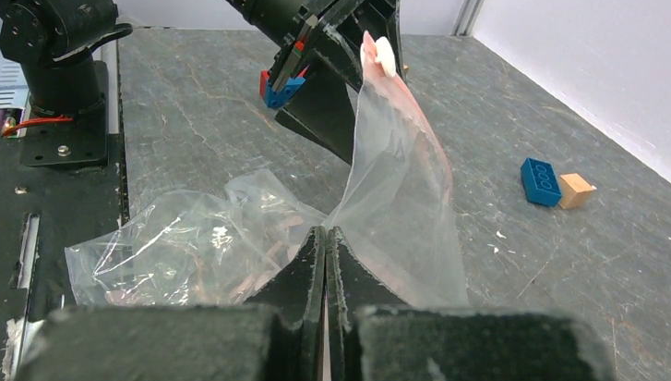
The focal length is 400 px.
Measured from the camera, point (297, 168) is 43.6 cm away.
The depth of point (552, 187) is 47.3 cm.
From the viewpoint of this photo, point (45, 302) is 27.6 cm away.
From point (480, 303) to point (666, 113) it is 48.8 cm.
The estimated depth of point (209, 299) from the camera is 29.3 cm.
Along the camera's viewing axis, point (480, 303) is 35.2 cm out.
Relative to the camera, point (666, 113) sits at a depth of 59.4 cm.
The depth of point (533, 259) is 40.7 cm.
